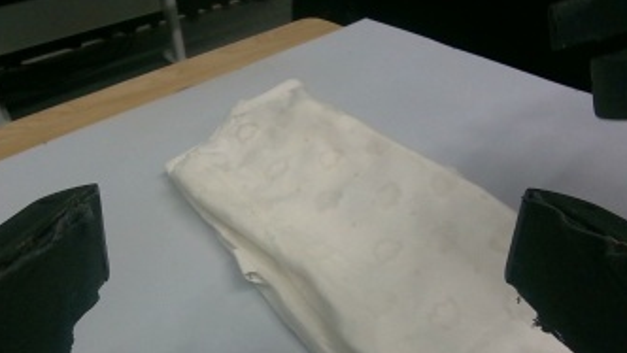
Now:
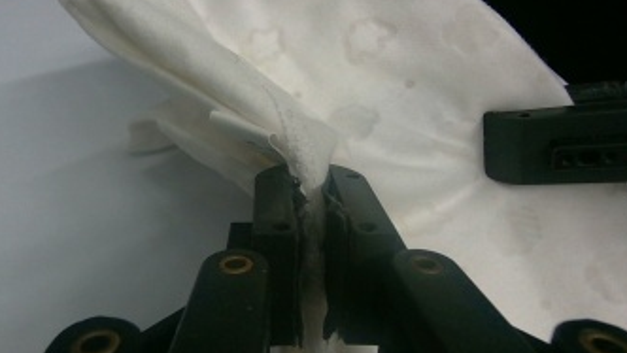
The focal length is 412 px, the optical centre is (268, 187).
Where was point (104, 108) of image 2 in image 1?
[157, 196]
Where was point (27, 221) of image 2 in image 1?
[116, 275]
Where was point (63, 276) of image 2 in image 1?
[143, 304]
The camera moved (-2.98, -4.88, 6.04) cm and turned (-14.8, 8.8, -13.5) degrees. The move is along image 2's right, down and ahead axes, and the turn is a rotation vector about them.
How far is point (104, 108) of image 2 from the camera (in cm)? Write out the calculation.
Match in image 1: (157, 196)
Lens distortion: small
With the camera's turn undone = (157, 196) rotated by (14.8, -8.8, 13.5) degrees = (94, 49)
Shift in y = 49 - 108 = -59 px
Pixels from centre = 49 - 187 = -138 px
Depth = (focal length * move down - pixels from centre * move ahead) / shift = (412 * (-4.88) - (-138) * 6.04) / (-59) = (-2010.56 - (-833.52)) / (-59) = -1177.04 / (-59) = 19.9 cm
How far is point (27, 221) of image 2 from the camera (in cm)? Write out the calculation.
Match in image 1: (116, 275)
Lens distortion: small
With the camera's turn undone = (116, 275) rotated by (14.8, -8.8, 13.5) degrees = (36, 123)
Shift in y = 123 - 221 = -98 px
Pixels from centre = 123 - 187 = -64 px
Depth = (focal length * move down - pixels from centre * move ahead) / shift = (412 * (-4.88) - (-64) * 6.04) / (-98) = (-2010.56 - (-386.56)) / (-98) = -1624 / (-98) = 16.6 cm
